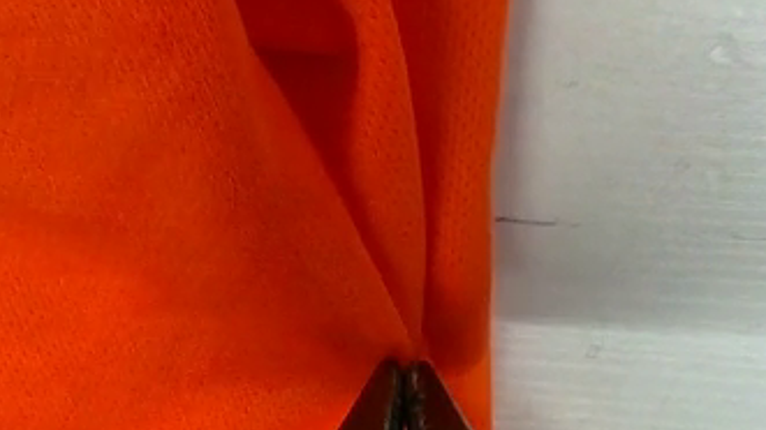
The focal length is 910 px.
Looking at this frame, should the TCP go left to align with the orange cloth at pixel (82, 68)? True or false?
true
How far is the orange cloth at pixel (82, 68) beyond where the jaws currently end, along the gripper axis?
The orange cloth at pixel (82, 68) is 15 millimetres ahead.
